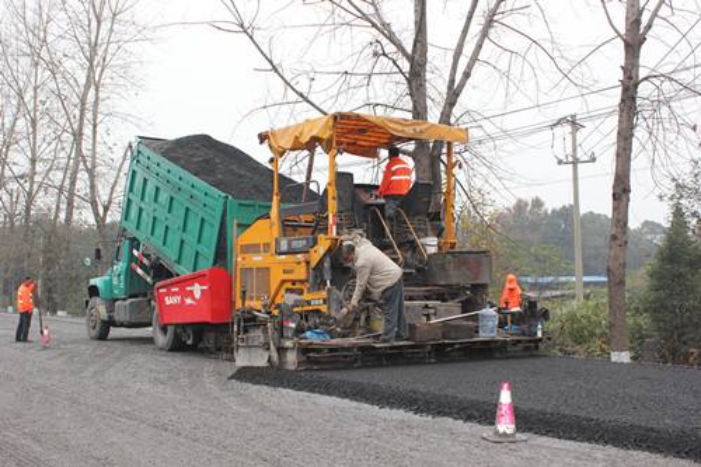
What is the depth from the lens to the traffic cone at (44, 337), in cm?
1369.1
